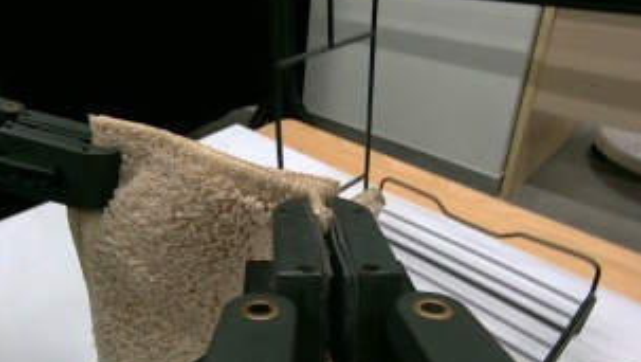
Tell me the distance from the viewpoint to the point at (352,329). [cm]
8 cm
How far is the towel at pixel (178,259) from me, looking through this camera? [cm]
16 cm
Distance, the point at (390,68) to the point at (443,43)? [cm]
22 cm
